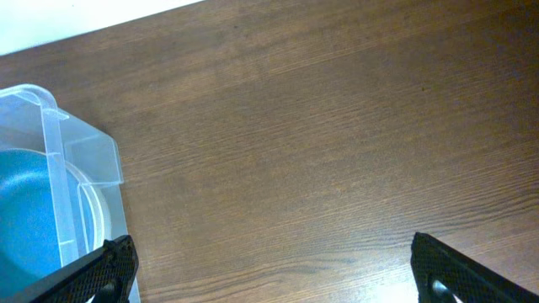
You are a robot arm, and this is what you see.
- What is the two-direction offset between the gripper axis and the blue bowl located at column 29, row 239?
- left 30.0 centimetres / down 17.1 centimetres
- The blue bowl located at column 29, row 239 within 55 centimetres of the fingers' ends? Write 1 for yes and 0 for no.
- 1
